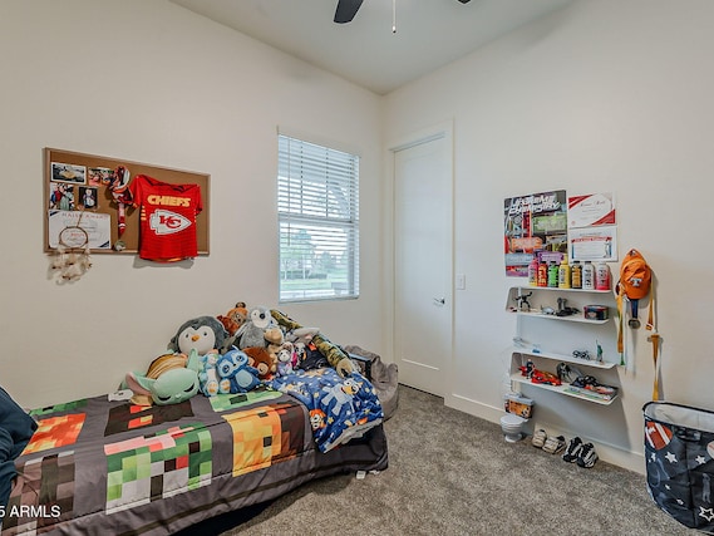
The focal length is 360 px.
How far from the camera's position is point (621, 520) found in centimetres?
169

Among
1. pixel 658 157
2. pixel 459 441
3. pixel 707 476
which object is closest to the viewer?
pixel 707 476

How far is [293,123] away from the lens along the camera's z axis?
3139 millimetres

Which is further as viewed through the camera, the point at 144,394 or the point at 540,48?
the point at 540,48

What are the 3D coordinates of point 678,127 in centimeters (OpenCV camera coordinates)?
(183, -80, 196)

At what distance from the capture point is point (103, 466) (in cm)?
149

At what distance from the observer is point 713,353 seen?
73.1 inches

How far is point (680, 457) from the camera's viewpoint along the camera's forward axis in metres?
1.67

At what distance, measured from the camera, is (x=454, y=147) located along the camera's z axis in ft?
10.2

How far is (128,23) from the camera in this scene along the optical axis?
2.37 metres

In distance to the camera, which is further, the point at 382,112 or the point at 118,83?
the point at 382,112

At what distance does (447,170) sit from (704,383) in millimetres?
2266

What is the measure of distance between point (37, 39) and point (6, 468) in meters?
2.23

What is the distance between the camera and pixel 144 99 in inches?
96.2

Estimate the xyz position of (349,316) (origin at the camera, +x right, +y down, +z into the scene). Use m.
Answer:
(-0.07, 0.49, 3.57)

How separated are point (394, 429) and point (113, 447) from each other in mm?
1767

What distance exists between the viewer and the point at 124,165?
7.75ft

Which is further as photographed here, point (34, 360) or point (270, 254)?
point (270, 254)

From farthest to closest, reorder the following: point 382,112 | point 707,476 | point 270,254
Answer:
point 382,112, point 270,254, point 707,476

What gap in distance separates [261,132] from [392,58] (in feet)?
4.27

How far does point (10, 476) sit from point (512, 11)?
3639 millimetres

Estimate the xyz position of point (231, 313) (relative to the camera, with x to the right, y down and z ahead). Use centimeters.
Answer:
(-93, 34, 271)

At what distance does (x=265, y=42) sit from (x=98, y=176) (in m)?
1.67
